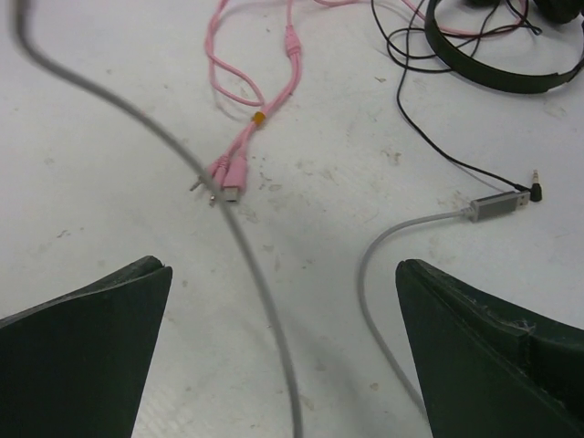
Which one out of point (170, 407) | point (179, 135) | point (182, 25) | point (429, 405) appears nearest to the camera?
point (429, 405)

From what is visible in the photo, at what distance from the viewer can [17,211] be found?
336mm

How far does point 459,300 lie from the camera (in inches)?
3.94

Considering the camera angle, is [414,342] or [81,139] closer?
[414,342]

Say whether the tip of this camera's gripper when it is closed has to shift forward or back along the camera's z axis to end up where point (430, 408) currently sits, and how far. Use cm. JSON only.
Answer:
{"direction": "back", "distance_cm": 2.9}

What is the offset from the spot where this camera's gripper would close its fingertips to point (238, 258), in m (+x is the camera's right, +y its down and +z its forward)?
(-0.037, 0.012, 0.156)

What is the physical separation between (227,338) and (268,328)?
0.097ft

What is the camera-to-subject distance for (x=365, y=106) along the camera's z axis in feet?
1.227

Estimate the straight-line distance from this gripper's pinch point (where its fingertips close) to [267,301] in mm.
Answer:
145

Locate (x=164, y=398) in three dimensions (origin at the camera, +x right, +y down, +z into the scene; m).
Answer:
(-0.084, 0.118, 0.259)

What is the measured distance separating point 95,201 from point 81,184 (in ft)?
0.080

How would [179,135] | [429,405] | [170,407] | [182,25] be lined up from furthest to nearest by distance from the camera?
[182,25]
[179,135]
[170,407]
[429,405]

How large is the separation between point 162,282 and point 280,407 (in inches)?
5.87

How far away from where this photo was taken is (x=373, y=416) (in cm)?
24.8

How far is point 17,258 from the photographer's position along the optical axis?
314mm

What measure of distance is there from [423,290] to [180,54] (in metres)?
0.393

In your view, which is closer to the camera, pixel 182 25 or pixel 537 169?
pixel 537 169

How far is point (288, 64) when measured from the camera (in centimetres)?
40.7

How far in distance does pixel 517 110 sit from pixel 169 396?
14.81 inches

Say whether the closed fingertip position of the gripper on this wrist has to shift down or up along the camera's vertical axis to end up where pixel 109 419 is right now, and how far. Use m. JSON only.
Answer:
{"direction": "down", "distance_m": 0.035}

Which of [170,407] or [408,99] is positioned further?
[408,99]

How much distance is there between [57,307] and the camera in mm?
90

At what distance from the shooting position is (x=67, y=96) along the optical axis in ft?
1.312

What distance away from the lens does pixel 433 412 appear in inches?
4.59

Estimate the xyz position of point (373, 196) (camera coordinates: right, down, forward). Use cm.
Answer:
(6.7, -1.8, 32.6)

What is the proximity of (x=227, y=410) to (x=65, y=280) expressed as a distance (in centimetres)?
16.1

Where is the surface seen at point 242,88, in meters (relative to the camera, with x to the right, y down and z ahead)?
(-0.049, -0.130, 0.393)
